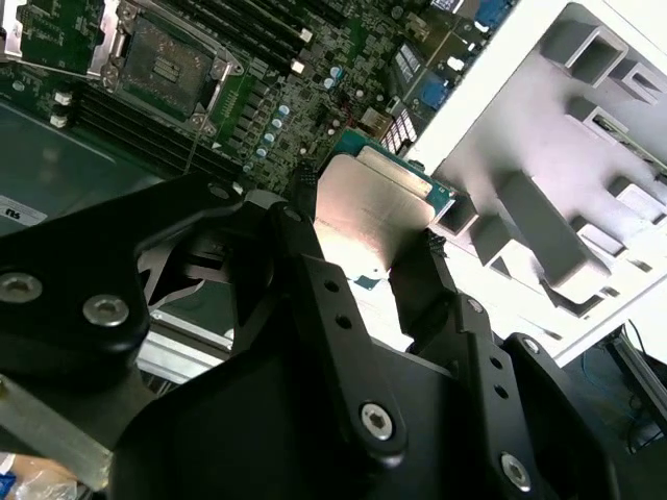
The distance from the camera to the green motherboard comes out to 32 cm.
